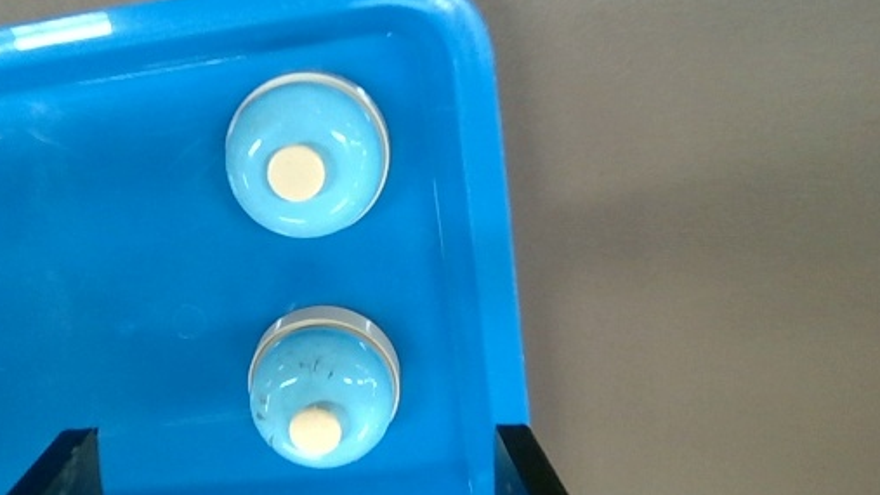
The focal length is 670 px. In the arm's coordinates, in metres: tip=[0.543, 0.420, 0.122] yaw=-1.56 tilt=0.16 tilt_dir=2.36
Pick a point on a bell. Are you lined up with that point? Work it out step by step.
Bell: pixel (327, 388)
Going straight down, the gripper lands at: (344, 270)
Offset right in the picture ≈ -0.003 m
Offset up in the picture ≈ -0.034 m
Picture right, in the arm's axes = (cos(yaw), sin(yaw)) = (cos(-1.56), sin(-1.56)) = (0.011, -1.000)
Picture up, in the arm's axes = (-sin(yaw), cos(yaw)) = (1.000, 0.011)
Move = offset right × picture right + offset up × picture up = -0.003 × (0.011, -1.000) + (-0.034) × (1.000, 0.011) = (-0.034, 0.003) m
New position = tip + move = (0.543, 0.420) + (-0.034, 0.003) = (0.509, 0.423) m
Length of the move = √((-0.034)² + 0.003²) = 0.034 m
Lined up (within 0.02 m)? 0.034 ≥ 0.02, so no
